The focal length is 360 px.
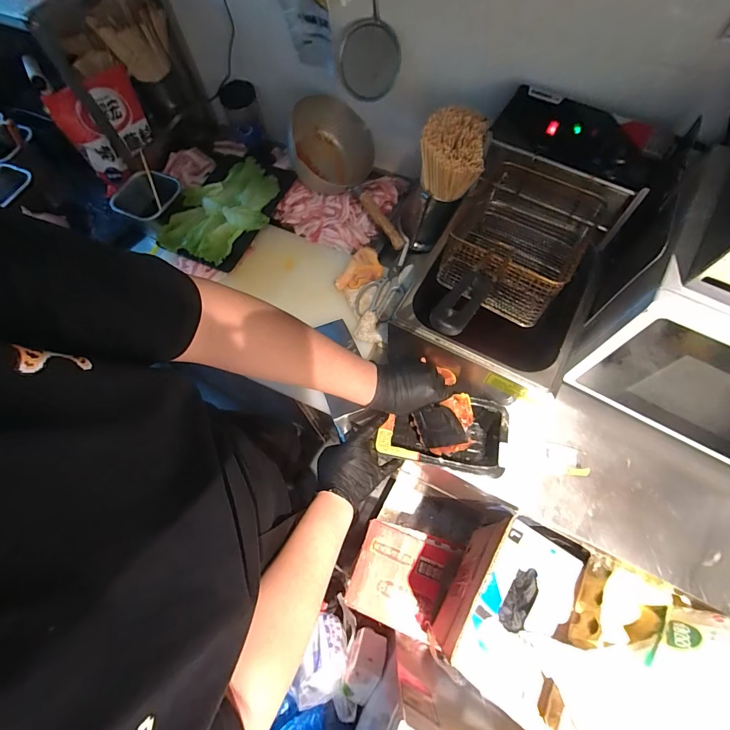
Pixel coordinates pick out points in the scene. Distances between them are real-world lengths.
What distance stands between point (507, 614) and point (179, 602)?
1.902 feet

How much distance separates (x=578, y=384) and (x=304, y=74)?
33.30 inches

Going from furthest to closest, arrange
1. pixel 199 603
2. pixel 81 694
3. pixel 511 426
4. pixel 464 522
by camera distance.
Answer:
pixel 464 522, pixel 511 426, pixel 199 603, pixel 81 694

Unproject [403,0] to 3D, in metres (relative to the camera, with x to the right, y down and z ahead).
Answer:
(0.061, -0.567, 0.566)

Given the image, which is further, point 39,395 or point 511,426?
point 511,426

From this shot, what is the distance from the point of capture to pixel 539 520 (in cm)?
62.0

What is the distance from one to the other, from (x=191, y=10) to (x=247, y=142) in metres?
0.243

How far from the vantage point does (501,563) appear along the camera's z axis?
2.133ft

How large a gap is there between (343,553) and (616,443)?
0.946 metres

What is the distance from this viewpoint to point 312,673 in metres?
0.793

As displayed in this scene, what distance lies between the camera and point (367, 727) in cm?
80.3

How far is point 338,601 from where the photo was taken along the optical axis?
996 millimetres

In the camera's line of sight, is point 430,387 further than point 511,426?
No

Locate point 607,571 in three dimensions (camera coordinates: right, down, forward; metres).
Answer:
(0.416, 0.355, 0.625)

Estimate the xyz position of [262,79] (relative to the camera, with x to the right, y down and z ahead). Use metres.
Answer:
(-0.235, -0.654, 0.835)

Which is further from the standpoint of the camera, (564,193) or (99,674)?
(564,193)

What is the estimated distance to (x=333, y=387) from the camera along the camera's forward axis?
464 mm

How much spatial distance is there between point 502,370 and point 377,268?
1.142ft

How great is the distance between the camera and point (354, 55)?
0.671 m

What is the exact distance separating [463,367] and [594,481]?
0.972 ft

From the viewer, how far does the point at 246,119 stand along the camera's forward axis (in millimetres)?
892

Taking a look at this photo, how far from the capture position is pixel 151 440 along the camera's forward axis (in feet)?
0.890

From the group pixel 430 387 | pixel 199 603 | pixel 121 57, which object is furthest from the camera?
pixel 121 57
